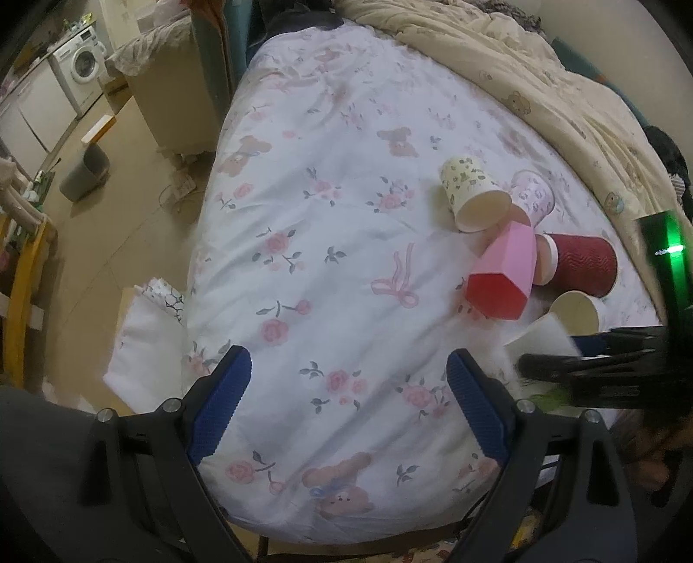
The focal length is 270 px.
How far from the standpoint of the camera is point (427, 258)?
0.851 feet

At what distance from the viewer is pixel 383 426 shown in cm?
18.5

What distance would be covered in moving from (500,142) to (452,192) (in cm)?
24.7

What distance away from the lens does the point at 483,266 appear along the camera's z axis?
0.22 meters

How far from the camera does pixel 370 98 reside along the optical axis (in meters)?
0.35

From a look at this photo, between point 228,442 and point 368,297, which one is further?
point 368,297

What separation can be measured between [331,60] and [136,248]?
84.1cm

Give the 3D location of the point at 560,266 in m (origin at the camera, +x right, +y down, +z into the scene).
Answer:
(0.228, -0.012, 0.220)

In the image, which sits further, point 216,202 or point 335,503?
point 216,202

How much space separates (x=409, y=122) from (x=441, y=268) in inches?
9.36

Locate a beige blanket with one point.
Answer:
(542, 87)

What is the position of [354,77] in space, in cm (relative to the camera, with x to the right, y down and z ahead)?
(1.1, -34.2, 36.2)

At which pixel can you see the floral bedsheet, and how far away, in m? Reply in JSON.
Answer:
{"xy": [325, 217], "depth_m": 0.258}

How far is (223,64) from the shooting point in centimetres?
31.7

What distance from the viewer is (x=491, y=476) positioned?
0.17 m

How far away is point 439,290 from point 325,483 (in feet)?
0.66

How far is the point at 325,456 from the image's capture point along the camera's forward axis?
0.17 m

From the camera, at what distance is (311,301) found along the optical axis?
216mm

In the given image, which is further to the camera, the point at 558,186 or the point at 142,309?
the point at 142,309
